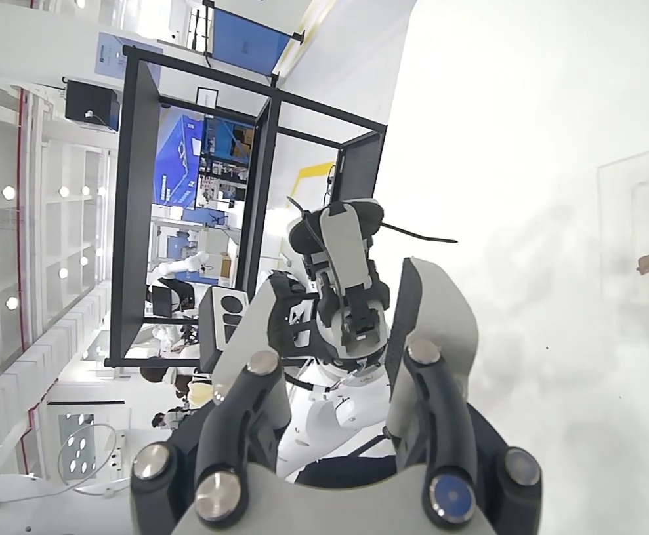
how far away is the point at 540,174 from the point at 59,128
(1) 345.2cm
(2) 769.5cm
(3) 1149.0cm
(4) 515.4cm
4
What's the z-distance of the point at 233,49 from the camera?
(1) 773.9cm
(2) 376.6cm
2
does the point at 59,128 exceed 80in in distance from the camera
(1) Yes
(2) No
1
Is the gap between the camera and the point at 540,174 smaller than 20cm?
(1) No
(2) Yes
1
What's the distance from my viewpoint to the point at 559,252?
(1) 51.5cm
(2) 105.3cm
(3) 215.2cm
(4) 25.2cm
4
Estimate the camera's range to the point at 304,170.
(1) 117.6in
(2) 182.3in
1
